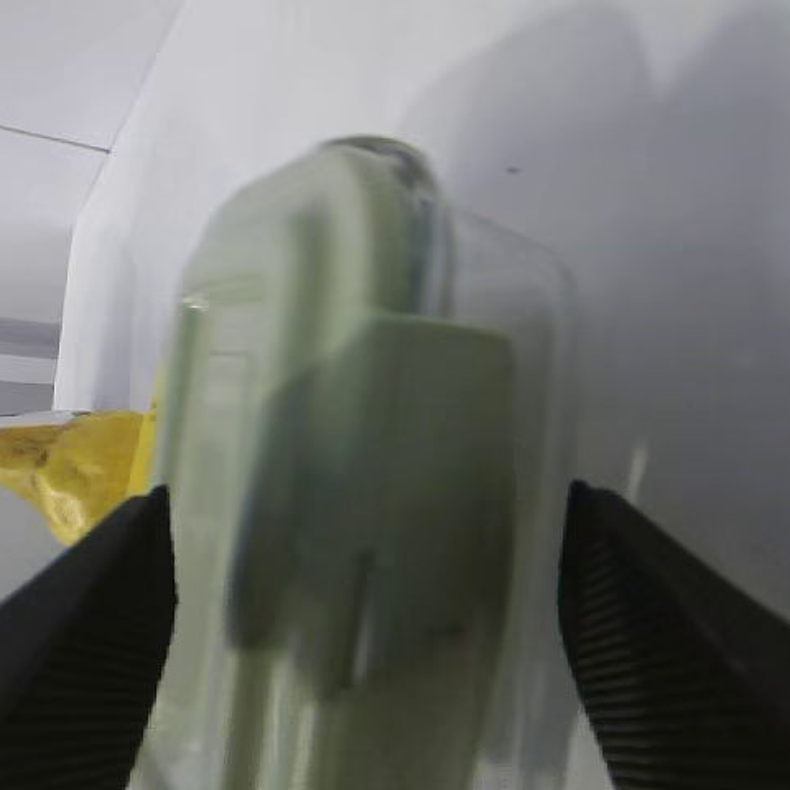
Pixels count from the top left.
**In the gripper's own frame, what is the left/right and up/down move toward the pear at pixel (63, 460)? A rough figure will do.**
Left 13 centimetres and down 12 centimetres.

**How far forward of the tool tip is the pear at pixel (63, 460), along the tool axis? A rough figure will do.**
22 centimetres.

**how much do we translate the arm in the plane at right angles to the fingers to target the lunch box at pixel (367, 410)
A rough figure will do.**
Right 0 centimetres and up 2 centimetres.

